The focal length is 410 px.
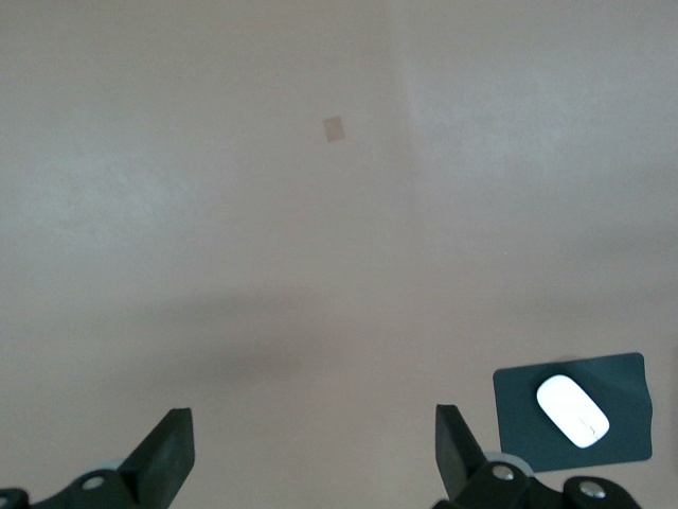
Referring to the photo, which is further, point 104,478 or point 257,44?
point 257,44

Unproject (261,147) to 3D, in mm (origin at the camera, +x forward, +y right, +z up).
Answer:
(544, -108, 147)

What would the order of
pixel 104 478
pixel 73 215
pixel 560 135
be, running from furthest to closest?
pixel 73 215 → pixel 560 135 → pixel 104 478

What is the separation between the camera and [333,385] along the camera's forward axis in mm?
578

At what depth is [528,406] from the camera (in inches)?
22.33

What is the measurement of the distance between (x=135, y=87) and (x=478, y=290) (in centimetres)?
53.2

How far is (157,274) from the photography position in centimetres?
57.0

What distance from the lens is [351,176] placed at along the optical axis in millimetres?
544

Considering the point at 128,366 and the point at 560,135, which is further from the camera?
the point at 128,366

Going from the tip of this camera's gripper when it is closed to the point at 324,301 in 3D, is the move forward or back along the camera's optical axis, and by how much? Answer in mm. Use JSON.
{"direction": "forward", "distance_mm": 400}

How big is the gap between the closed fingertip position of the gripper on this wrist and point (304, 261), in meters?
0.40

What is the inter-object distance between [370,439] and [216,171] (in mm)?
431

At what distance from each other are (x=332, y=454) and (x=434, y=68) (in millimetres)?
547

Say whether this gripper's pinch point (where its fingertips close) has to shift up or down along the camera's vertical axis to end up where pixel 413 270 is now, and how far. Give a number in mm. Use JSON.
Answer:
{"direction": "up", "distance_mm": 46}

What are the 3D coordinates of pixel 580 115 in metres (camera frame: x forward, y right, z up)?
(0.522, 0.305, 0.185)

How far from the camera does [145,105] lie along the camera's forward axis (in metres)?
0.54

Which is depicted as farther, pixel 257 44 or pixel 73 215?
pixel 73 215

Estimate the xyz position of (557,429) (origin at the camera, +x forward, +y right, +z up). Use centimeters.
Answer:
(56.9, 30.1, -23.9)

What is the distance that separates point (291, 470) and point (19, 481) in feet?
1.36

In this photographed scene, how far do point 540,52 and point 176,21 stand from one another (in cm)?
46.9

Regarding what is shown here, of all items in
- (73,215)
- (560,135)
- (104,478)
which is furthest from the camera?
(73,215)

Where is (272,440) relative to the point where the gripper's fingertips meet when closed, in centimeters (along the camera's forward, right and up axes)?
(42.8, -9.0, -20.0)

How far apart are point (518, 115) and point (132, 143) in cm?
51.1

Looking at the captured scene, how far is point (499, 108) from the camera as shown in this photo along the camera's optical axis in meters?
0.53

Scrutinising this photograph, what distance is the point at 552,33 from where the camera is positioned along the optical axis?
512 mm

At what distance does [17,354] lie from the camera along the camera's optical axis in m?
0.59

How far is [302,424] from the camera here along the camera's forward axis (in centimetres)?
58.7
